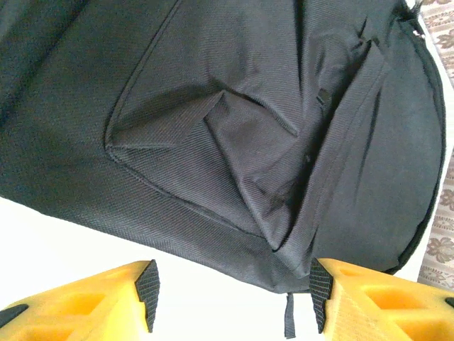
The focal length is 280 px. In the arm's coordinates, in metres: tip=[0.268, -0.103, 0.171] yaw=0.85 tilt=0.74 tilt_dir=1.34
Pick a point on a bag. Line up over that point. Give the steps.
Bag: at (235, 121)
Where the gripper would land: (162, 228)
Offset right in the image: about 0.043 m
Offset up in the image: about 0.054 m
Image right, in the arm's axes = (cos(yaw), sin(yaw)) = (cos(0.85), sin(0.85)) = (0.660, 0.751)
Image up, in the arm's axes = (-sin(yaw), cos(yaw)) = (-0.751, 0.660)
Move = offset right * image right + offset up * image up = 0.043 * (0.660, 0.751) + 0.054 * (-0.751, 0.660) = (-0.012, 0.068) m
Goal = tip + move = (0.268, -0.103) + (-0.012, 0.068) = (0.256, -0.035) m
Distance to move = sqrt((-0.012)^2 + 0.068^2) = 0.069 m
Lined up before moving (within 0.02 m)? 0.069 >= 0.02, so no
